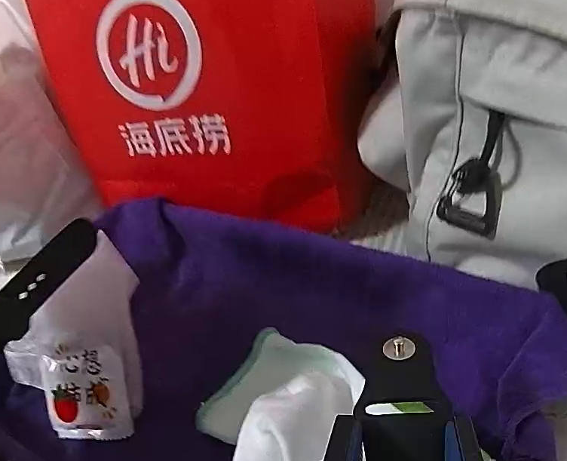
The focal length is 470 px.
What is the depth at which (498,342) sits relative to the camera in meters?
0.21

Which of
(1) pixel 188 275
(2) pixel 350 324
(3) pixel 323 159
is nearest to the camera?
(2) pixel 350 324

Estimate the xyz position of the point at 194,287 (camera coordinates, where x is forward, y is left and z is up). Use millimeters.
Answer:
(317, 62, -37)

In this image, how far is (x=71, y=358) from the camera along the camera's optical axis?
9.55 inches

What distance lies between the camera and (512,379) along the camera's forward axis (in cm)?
18.7

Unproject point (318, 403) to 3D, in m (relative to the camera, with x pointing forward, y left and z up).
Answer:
(0.161, -0.011, -0.062)

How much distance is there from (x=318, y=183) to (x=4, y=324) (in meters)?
0.20

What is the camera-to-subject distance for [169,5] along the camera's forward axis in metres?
0.25

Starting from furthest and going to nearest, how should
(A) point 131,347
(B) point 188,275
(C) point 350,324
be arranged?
(B) point 188,275
(C) point 350,324
(A) point 131,347

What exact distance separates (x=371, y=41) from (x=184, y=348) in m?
0.24

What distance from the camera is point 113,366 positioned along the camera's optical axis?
237mm

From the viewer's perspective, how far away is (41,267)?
20.1 cm

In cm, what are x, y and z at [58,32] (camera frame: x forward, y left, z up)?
(29.2, 17.2, 14.8)

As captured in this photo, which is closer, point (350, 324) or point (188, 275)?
point (350, 324)

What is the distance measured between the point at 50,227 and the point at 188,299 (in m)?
0.18

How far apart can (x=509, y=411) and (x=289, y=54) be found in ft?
0.71

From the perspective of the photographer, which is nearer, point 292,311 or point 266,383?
point 266,383

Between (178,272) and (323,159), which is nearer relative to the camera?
(323,159)

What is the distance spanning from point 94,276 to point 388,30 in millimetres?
221

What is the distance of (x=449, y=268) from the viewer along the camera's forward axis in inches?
9.63

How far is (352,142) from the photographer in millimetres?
305

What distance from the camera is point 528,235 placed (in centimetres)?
20.1

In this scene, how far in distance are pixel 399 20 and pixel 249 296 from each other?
192mm
